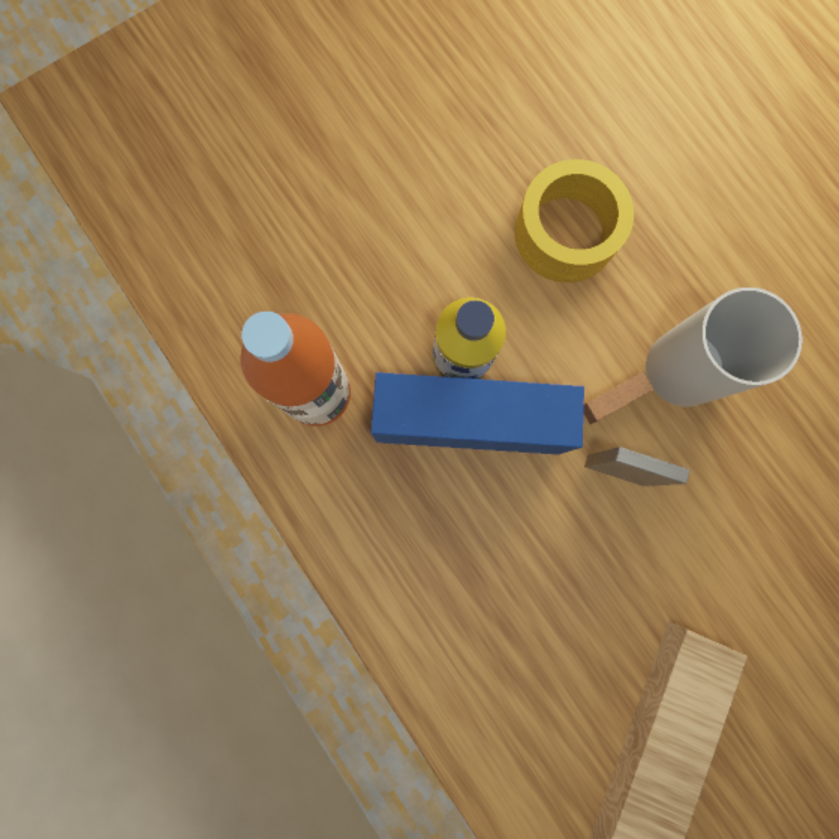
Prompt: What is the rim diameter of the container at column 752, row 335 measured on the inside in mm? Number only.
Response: 75

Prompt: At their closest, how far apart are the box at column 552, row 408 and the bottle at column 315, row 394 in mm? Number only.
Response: 29

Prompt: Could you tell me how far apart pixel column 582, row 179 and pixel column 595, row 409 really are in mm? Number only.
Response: 224

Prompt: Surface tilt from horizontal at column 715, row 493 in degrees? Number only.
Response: 0

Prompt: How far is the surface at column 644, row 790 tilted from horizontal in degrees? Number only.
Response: 0

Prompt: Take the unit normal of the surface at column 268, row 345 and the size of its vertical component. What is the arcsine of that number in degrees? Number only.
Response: 90

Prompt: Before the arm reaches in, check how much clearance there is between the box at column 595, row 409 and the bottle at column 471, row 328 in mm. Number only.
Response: 96

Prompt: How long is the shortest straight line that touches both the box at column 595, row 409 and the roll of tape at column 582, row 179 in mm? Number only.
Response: 109

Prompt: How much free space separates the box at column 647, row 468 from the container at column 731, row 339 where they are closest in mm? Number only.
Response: 74

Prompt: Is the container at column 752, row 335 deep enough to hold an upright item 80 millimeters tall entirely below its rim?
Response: yes

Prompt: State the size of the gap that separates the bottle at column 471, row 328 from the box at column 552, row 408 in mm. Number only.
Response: 11

